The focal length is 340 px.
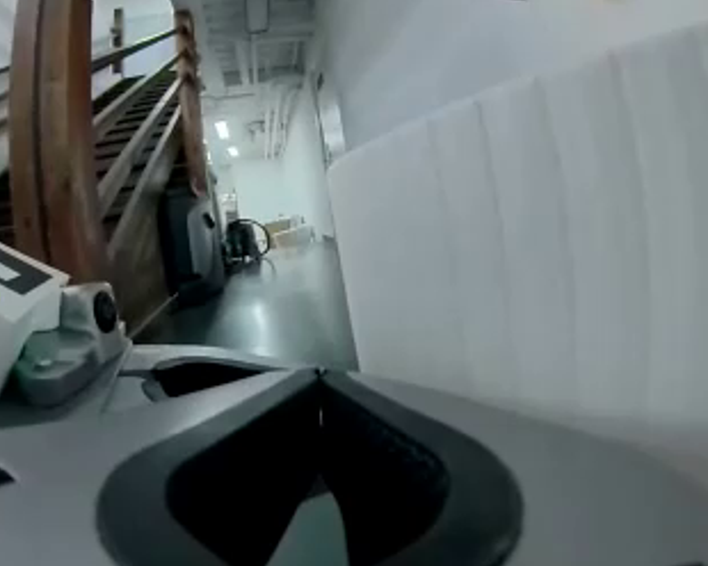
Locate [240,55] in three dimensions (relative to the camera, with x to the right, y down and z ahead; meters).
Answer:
(-1.208, -2.390, 3.036)

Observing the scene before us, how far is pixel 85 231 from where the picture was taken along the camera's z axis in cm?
64.8

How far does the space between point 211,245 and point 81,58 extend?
1.658 meters

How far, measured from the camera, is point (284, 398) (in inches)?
3.79

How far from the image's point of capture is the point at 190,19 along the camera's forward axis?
2.241 m

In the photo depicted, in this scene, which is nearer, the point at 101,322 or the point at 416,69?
the point at 101,322

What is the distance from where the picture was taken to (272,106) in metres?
3.428

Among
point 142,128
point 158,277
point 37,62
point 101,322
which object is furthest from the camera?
point 158,277

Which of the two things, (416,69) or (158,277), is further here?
(158,277)

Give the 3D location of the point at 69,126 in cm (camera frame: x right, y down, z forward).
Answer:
(-62.3, -31.3, 55.9)

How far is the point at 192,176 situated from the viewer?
240.1 centimetres

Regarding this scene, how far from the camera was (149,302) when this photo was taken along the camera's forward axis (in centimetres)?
147.5

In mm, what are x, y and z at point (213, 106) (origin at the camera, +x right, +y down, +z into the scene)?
(-1542, -1891, 3240)

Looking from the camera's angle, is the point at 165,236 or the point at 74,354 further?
the point at 165,236

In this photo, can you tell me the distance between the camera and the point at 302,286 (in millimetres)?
2062

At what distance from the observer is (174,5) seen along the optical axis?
6.850 ft

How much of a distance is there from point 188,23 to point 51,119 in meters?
2.612

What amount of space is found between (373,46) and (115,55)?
4.802 ft

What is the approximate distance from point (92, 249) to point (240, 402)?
0.825m

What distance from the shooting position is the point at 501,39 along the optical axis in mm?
858

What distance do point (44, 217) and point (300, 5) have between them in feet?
11.360

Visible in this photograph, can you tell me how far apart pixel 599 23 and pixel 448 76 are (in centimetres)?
120.1

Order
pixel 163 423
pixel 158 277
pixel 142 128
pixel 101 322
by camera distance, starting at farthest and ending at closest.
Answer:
pixel 158 277
pixel 142 128
pixel 101 322
pixel 163 423
